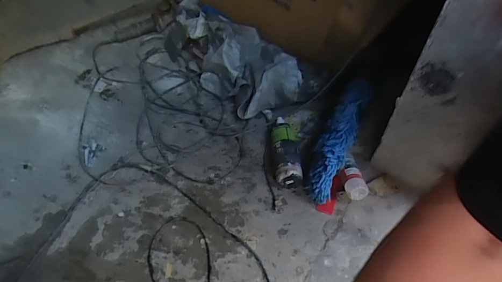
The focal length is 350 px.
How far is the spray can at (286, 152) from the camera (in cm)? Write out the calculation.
Opposite edges: (281, 116), (289, 187)
True span ≈ 23.2 cm
Span in the image = √((289 - 281)² + (187 - 116)²) = 71 px
Distance = focal length × true span / span in the image = 350 × 23.2 / 71 = 114.4 cm
